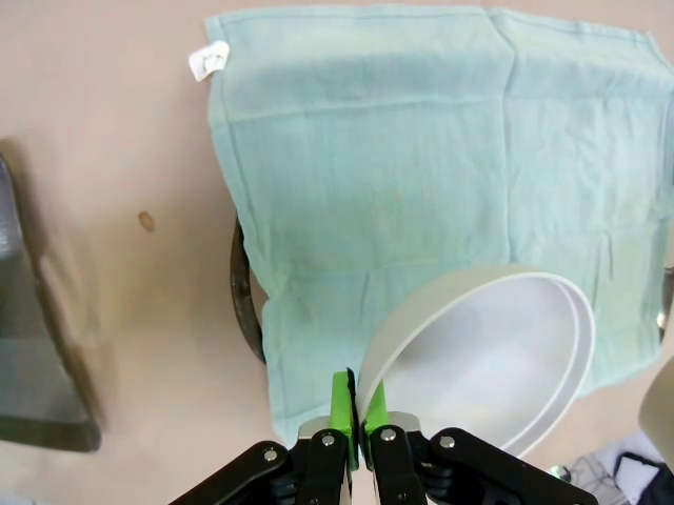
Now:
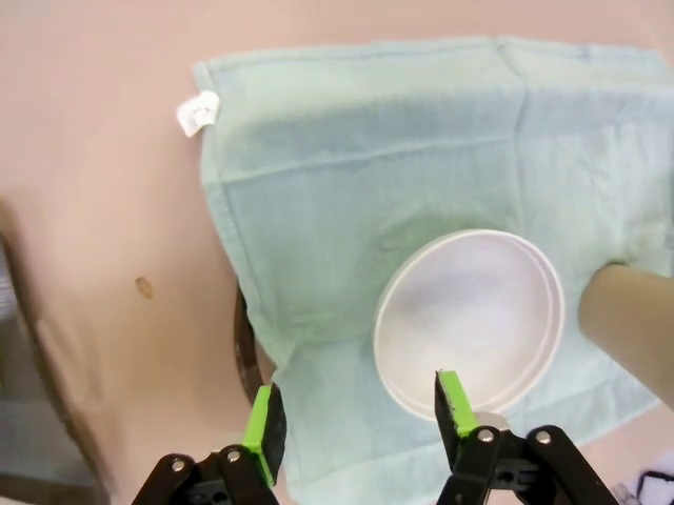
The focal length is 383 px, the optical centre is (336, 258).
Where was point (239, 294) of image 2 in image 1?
[237, 226]
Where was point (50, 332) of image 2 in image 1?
[52, 267]
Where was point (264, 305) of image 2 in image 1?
[260, 239]
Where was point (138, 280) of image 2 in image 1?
[141, 214]
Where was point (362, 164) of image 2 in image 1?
[358, 113]
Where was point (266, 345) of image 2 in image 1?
[260, 277]
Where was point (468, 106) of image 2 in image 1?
[459, 67]
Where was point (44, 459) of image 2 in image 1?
[38, 397]
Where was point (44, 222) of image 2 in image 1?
[54, 160]
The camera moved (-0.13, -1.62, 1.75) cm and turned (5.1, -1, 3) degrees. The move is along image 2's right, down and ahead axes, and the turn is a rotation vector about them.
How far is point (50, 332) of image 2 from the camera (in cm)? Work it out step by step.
In image 1: (52, 267)
Lens distortion: too large to triangulate
Depth ≈ 23.3 cm
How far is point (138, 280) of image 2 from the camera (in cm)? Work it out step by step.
In image 1: (141, 214)
Lens distortion: too large to triangulate
Depth ≈ 23.1 cm
